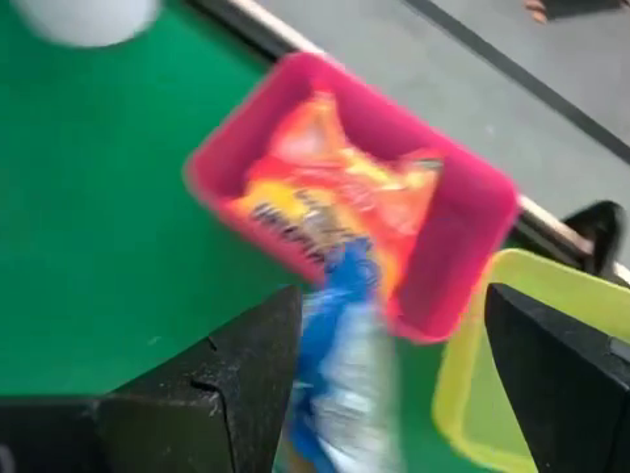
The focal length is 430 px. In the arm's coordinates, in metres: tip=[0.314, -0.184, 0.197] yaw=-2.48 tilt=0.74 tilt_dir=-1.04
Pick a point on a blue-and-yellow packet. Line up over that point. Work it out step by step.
Blue-and-yellow packet: at (347, 368)
Going straight down, the gripper lands at: (376, 336)
Error right in the picture ≈ -0.011 m
Error up in the picture ≈ -0.011 m
Picture right, in the arm's axes = (cos(yaw), sin(yaw)) = (cos(-2.48), sin(-2.48)) = (-0.789, -0.614)
Picture up, in the arm's axes = (-sin(yaw), cos(yaw)) = (0.614, -0.789)
Move = error right · picture right + error up · picture up = -0.011 · (-0.789, -0.614) + (-0.011) · (0.614, -0.789) = (0.002, 0.015) m
New position = tip + move = (0.314, -0.184) + (0.002, 0.015) = (0.316, -0.169) m
Distance to move = √(0.002² + 0.015²) = 0.015 m
Already lined up (within 0.02 m)? 0.015 < 0.02, so yes
